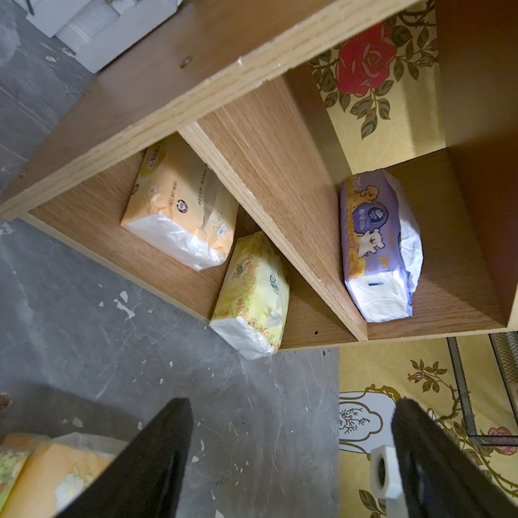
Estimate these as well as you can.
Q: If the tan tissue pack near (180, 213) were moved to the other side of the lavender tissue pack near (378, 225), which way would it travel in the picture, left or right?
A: right
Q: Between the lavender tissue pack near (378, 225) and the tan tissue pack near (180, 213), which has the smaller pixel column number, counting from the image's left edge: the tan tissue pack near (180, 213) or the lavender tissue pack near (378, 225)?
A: the tan tissue pack
